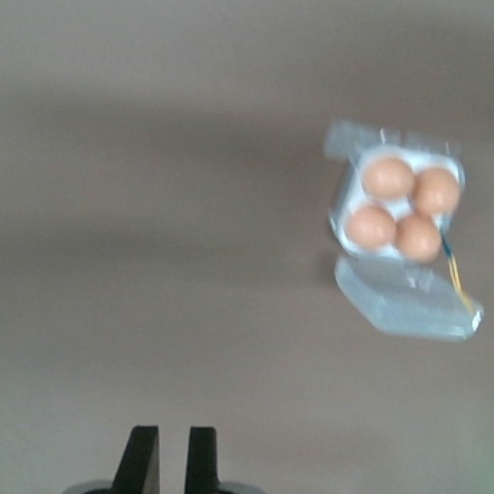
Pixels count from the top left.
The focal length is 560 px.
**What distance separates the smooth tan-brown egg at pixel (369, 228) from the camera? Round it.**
The smooth tan-brown egg at pixel (369, 228) sits about 0.48 metres away.

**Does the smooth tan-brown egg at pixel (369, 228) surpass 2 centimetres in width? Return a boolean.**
true

